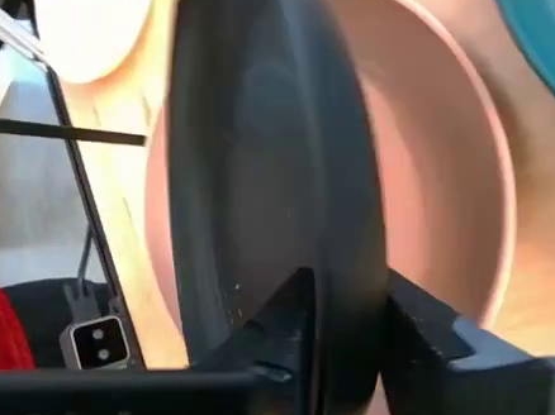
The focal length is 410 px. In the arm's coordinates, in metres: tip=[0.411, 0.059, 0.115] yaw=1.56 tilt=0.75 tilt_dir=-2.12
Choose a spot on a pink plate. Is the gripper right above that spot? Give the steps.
Pink plate: at (460, 201)
Where the gripper would land: (441, 260)
Offset right in the picture: about 0.009 m
Offset up in the picture: about 0.023 m
Picture right, in the arm's axes = (cos(yaw), sin(yaw)) = (cos(1.56), sin(1.56)) = (0.011, 1.000)
Picture up, in the arm's axes = (-sin(yaw), cos(yaw)) = (-1.000, 0.011)
Move = offset right * picture right + offset up * picture up = 0.009 * (0.011, 1.000) + 0.023 * (-1.000, 0.011) = (-0.023, 0.009) m
Goal = tip + move = (0.411, 0.059) + (-0.023, 0.009) = (0.388, 0.068) m
Length of the move = sqrt((-0.023)^2 + 0.009^2) = 0.025 m
Lined up (within 0.02 m)? 0.025 >= 0.02, so no
